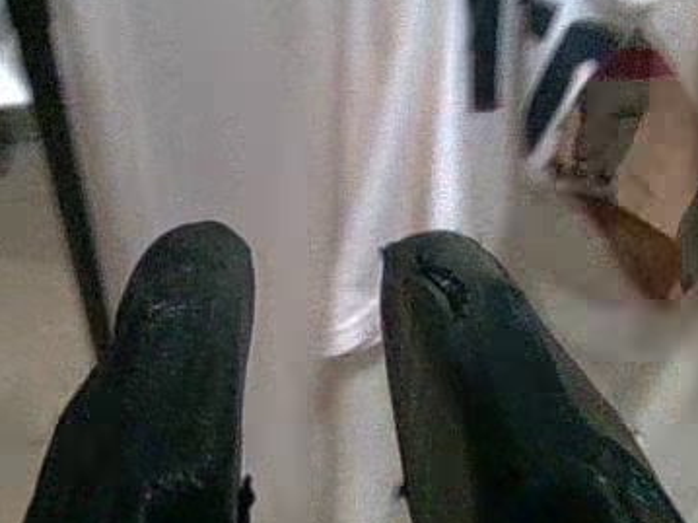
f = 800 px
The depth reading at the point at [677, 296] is 61.6 cm.
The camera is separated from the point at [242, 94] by 48.9 cm.
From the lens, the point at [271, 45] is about 45.3 cm away.
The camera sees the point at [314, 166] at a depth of 48.3 cm.
